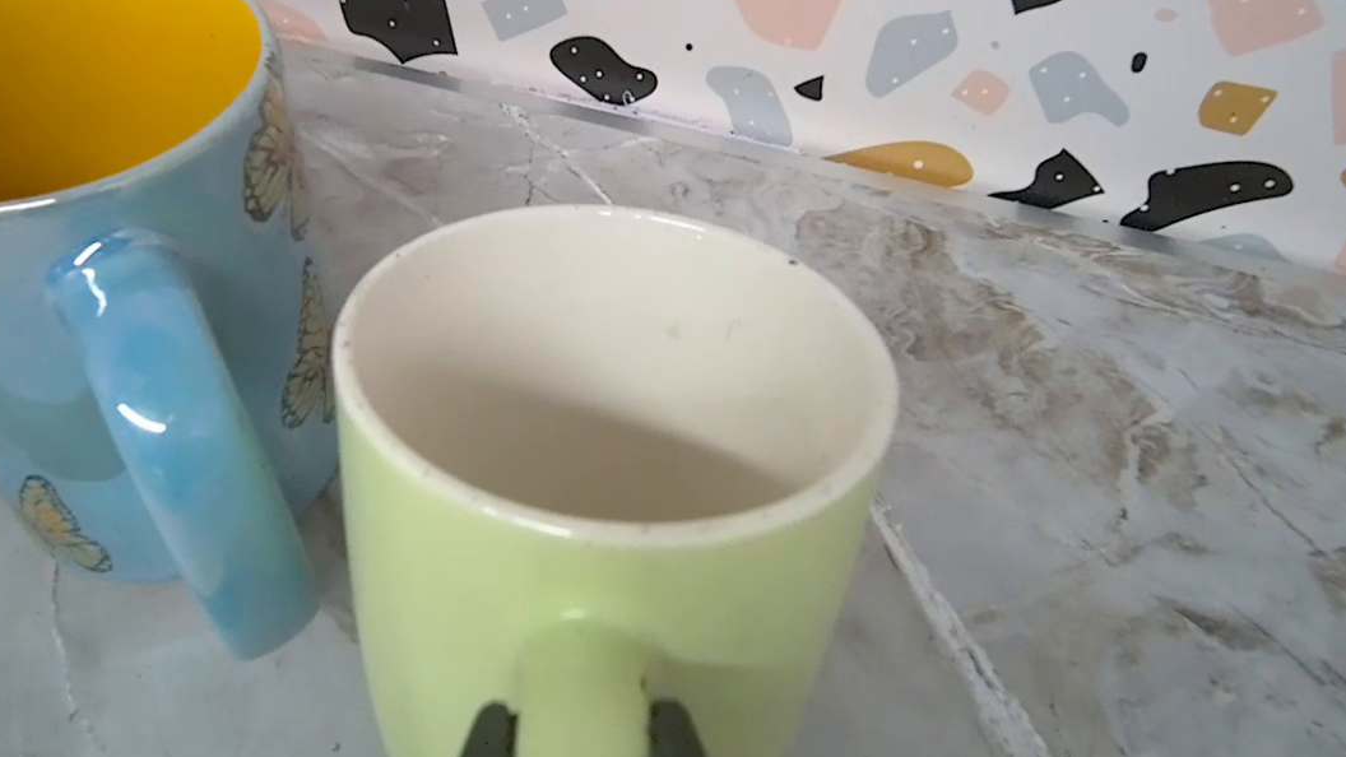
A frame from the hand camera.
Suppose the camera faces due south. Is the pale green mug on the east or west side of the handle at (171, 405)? west
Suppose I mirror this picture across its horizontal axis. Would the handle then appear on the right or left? left
